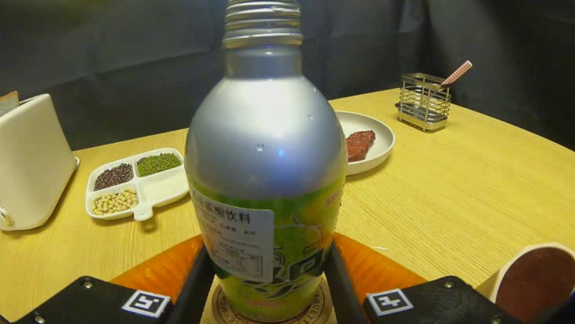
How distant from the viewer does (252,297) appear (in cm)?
11.6

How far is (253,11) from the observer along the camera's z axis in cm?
6.9

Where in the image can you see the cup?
(536, 282)

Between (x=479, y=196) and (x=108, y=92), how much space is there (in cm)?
68.7

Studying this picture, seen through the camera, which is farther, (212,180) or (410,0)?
(410,0)

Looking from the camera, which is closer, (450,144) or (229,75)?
(229,75)

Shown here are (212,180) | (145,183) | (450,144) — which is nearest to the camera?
(212,180)

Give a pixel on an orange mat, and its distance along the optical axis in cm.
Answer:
(153, 272), 9.5 cm

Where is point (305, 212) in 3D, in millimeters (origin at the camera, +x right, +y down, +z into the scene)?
(6, 20, 85)

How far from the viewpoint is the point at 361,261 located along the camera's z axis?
112mm

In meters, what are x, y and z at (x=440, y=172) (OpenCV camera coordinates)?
(0.211, 0.022, 0.310)

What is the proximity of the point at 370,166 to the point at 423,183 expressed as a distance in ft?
0.243

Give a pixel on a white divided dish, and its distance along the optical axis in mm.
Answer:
(138, 183), 284 mm

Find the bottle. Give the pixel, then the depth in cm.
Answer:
(265, 156), 7.5 cm

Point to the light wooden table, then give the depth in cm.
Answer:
(467, 195), 25.7 cm

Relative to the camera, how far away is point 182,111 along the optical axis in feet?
1.771

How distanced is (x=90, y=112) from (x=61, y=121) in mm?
84

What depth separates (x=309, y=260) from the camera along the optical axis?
104mm

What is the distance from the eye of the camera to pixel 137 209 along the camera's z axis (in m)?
0.243

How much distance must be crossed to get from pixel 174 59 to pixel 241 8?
1.685 feet

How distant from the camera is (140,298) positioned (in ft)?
0.223

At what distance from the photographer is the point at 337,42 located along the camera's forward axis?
67.2 cm

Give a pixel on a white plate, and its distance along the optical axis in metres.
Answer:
[381, 134], 0.392 metres
